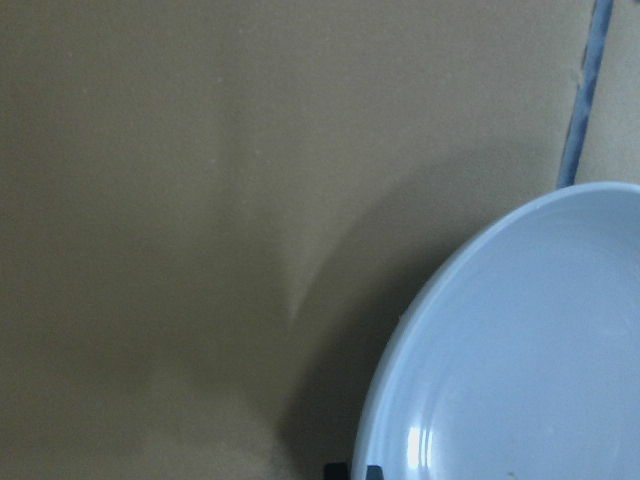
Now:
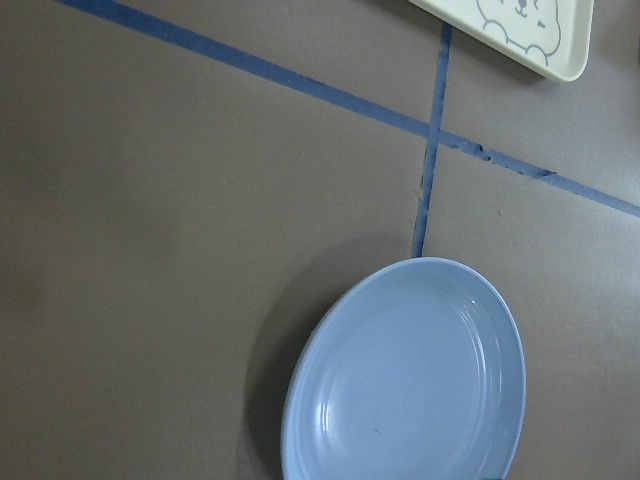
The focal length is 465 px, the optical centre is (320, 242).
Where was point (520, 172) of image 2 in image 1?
out of view
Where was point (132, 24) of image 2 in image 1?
out of view
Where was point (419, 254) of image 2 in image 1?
[571, 179]
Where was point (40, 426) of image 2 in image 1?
out of view
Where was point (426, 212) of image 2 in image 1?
[587, 111]
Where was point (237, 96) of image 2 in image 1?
out of view
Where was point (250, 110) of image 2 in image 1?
out of view
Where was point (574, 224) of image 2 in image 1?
out of view
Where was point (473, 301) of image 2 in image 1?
out of view
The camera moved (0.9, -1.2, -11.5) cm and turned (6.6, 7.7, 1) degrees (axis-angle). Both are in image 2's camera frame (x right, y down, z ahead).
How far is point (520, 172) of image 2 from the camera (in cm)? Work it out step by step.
In image 1: out of view, so can't triangulate
Estimated depth ≈ 37.4 cm
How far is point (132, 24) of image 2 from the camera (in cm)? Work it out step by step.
In image 1: out of view, so can't triangulate
Estimated depth ≈ 22.5 cm
